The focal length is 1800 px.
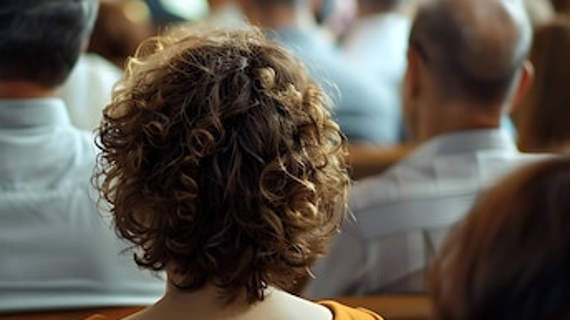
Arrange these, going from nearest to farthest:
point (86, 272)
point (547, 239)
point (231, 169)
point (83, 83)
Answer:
point (547, 239) < point (231, 169) < point (86, 272) < point (83, 83)

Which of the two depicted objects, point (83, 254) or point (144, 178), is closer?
point (144, 178)

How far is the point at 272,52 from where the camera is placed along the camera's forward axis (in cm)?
203

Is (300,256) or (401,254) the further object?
(401,254)

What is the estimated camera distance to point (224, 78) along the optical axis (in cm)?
196

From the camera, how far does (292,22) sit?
20.8 feet

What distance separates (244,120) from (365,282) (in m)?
1.31

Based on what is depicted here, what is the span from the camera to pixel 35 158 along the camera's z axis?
2.99m

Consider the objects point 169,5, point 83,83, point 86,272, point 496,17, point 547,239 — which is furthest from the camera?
point 169,5

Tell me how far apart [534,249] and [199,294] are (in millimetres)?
704

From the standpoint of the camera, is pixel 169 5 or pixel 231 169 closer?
pixel 231 169

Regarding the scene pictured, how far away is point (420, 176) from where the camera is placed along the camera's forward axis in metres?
3.29

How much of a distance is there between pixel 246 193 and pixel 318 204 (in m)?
0.11

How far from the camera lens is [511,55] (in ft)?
11.2

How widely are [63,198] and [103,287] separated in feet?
0.53

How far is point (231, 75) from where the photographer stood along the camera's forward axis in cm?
197

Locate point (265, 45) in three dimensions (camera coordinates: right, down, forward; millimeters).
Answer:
(-22, -129, 2035)

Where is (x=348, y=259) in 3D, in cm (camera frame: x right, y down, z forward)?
(11, 18, 323)

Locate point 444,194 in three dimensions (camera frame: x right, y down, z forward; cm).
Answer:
(29, 6, 325)

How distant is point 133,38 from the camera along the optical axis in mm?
5555

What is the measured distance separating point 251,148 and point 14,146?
114cm

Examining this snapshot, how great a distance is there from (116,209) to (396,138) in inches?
171

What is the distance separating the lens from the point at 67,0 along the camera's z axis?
317 centimetres
